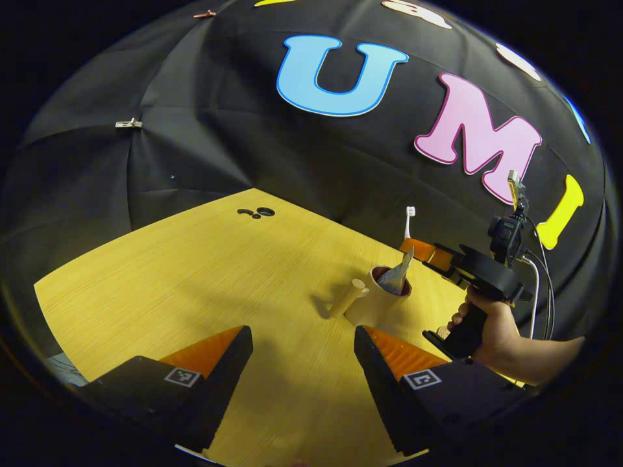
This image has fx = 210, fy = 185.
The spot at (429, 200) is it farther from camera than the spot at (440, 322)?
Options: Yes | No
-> Yes
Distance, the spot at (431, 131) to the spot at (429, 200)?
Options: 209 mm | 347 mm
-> 209 mm
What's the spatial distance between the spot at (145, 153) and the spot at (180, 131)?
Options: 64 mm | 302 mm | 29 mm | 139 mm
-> 139 mm
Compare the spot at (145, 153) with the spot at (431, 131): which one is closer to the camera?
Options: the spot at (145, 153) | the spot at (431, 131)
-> the spot at (431, 131)
